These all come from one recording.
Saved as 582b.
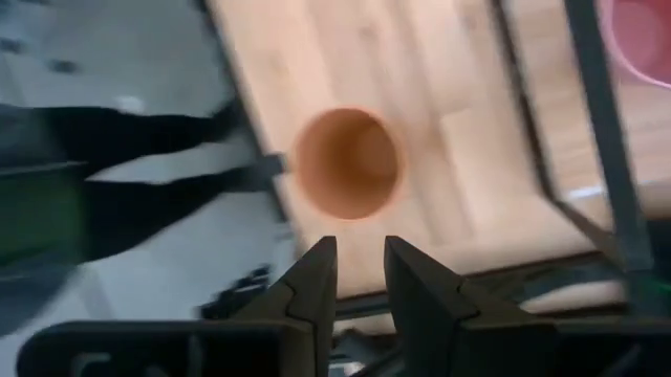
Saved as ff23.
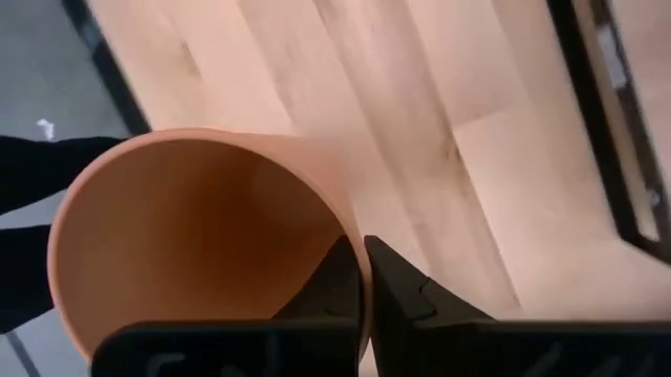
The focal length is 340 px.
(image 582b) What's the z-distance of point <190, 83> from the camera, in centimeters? roughly 135.3 centimetres
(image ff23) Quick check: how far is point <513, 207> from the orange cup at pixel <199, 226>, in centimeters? roughly 17.6 centimetres
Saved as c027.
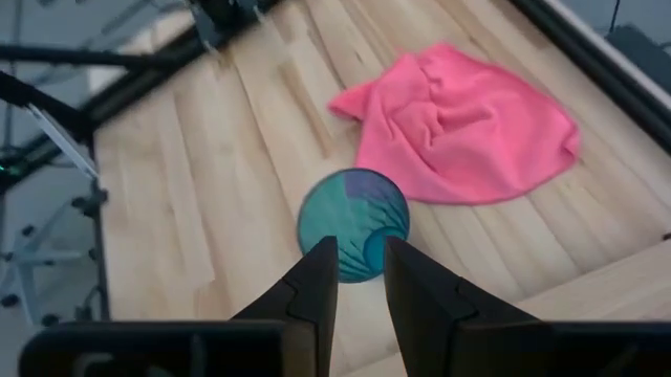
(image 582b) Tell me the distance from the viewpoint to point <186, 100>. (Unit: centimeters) roughly 137.4 centimetres
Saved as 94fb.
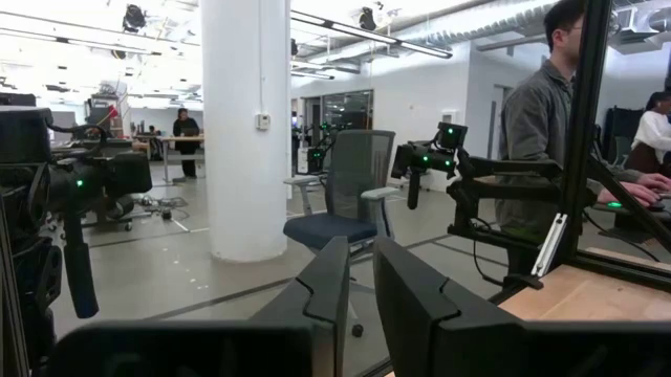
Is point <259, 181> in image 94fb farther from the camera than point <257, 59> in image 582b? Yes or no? yes
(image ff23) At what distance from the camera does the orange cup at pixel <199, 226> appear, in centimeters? roughly 14.9 centimetres
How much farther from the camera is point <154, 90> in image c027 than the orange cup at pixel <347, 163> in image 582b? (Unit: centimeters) 32.0 centimetres
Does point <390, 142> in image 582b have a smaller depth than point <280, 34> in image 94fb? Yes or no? yes
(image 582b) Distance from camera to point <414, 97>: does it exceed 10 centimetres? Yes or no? yes
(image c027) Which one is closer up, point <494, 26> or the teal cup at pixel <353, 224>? the teal cup at pixel <353, 224>
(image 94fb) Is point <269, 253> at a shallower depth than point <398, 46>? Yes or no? yes
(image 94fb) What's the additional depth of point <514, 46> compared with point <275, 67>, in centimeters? roughly 297.5 centimetres
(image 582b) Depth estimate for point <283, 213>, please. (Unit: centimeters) roughly 40.1 centimetres
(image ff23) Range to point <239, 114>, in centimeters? roughly 22.9 centimetres
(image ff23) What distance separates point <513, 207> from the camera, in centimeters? roughly 20.5 centimetres
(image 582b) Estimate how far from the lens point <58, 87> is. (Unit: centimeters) roughly 161.1 centimetres
